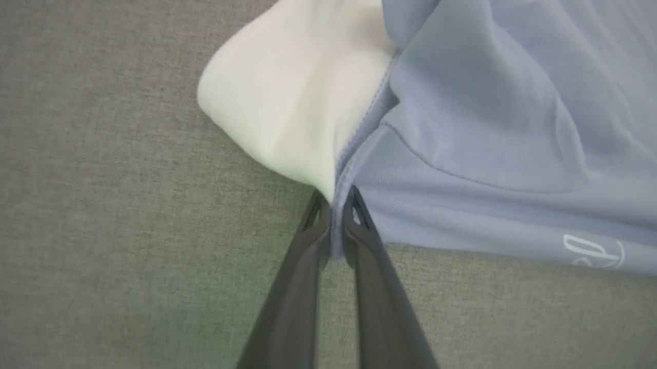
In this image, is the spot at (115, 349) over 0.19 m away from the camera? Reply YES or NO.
NO.
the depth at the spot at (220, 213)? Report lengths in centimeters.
11.2 cm from the camera.
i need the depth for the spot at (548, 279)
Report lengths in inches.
Approximately 5.0 in.
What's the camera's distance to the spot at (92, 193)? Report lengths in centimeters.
Depth: 10.6 cm.
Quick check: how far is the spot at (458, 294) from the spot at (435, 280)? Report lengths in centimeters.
Roughly 1.5 cm in a straight line.
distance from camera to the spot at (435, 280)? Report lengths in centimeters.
About 12.0 cm from the camera.
